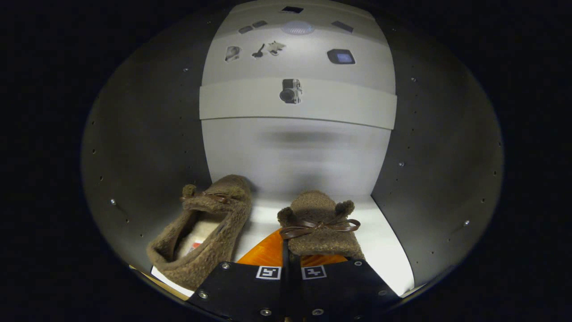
Estimate depth: the surface at (348,102). Measure in cm. Digits only.
19.0
Estimate depth: the surface at (399,234). Measure in cm. Digits only.
14.9
Estimate depth: the surface at (391,235). Measure in cm. Digits only.
16.5
Estimate depth: the surface at (371,247). Measure in cm. Digits only.
15.3
Estimate depth: the surface at (391,192). Measure in cm. Digits only.
19.7
Estimate depth: the surface at (385,79). Measure in cm. Digits only.
16.1
please estimate depth for the surface at (187,229)
Measure in cm. Digits only.
13.9
